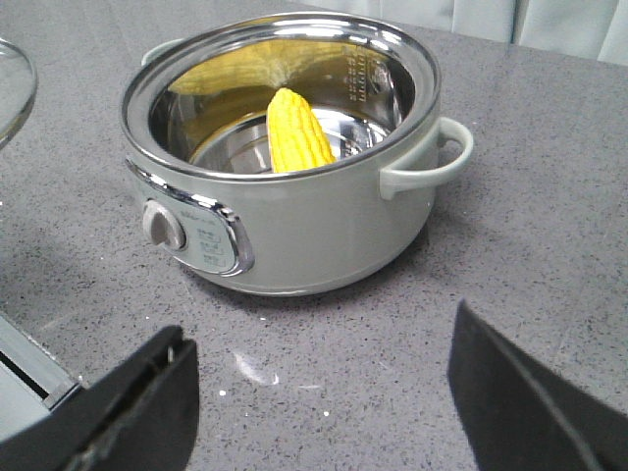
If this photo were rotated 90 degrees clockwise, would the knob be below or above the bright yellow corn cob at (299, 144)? Above
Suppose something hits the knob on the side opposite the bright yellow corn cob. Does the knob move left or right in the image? Right
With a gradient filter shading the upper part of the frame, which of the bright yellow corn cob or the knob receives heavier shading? The bright yellow corn cob
